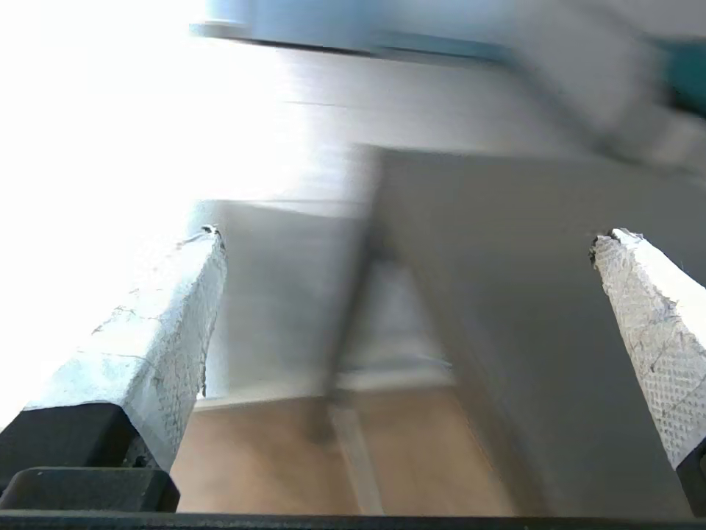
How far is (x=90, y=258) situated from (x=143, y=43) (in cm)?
114.9

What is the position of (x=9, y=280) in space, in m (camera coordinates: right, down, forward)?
(-0.690, 0.031, 0.973)

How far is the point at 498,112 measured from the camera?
2.079 m

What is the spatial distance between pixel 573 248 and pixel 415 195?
147 millimetres

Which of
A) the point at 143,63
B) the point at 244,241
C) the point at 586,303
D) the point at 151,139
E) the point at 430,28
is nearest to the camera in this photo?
the point at 586,303

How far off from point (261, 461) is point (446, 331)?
576 mm

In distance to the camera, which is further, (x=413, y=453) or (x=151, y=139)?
(x=151, y=139)

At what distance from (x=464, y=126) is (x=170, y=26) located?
127.2cm

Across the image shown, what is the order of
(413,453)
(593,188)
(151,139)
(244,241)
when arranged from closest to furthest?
(593,188), (413,453), (244,241), (151,139)

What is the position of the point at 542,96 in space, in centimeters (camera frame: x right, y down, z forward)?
(91.9, -81.9, 227.9)

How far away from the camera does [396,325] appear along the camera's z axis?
1.075 m

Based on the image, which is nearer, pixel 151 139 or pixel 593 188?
pixel 593 188

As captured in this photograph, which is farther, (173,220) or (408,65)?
(408,65)

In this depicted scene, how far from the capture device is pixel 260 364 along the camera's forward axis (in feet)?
3.088

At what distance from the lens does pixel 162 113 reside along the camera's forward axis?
153.3 centimetres

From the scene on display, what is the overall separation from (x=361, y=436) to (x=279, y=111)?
121.2 cm

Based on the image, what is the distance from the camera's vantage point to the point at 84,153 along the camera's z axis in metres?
1.317

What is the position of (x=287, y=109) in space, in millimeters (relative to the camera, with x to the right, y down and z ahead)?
(-229, -551, 1703)

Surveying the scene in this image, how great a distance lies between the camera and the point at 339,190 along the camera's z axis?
1.422 m

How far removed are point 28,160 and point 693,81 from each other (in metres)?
1.536

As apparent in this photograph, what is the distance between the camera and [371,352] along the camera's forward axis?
1018mm

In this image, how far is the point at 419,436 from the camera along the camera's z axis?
0.887 meters

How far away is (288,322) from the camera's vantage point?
1.027 m
